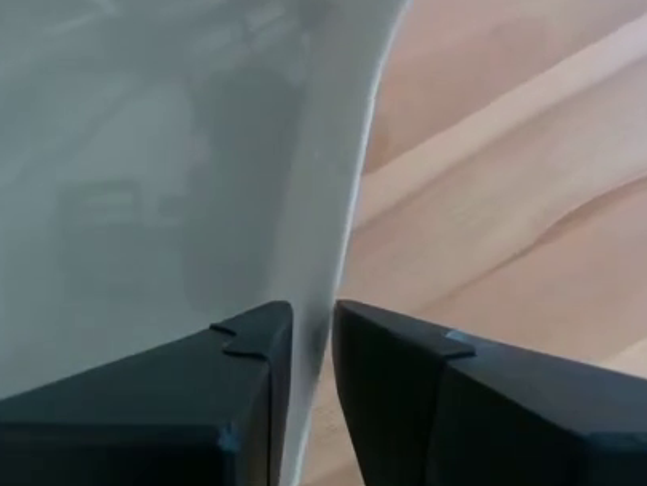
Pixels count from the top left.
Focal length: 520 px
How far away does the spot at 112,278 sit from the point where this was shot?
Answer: 15.0 cm
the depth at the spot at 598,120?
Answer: 16.4 cm
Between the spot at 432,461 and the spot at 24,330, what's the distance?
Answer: 13.4 cm
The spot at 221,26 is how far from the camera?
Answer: 14.3 cm
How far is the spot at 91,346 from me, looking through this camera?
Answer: 15.3 cm
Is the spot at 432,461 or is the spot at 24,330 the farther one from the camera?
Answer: The spot at 24,330
